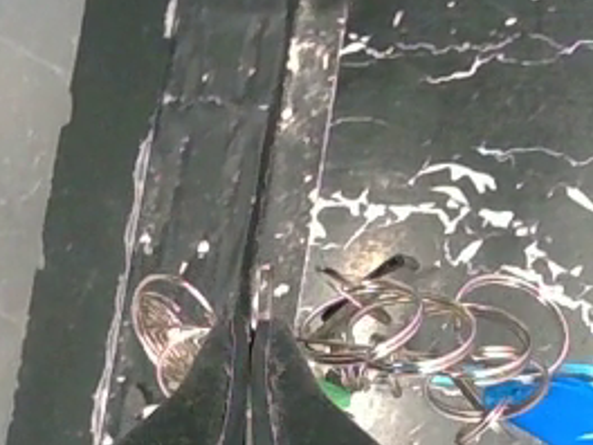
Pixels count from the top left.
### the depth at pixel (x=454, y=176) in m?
about 0.421 m

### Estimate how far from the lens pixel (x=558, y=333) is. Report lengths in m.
about 0.399 m

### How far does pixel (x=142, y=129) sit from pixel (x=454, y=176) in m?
about 0.168 m

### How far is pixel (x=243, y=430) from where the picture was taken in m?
about 0.098 m

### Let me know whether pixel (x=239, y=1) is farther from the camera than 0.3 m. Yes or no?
yes

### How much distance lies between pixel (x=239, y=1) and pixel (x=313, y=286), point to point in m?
about 0.157 m

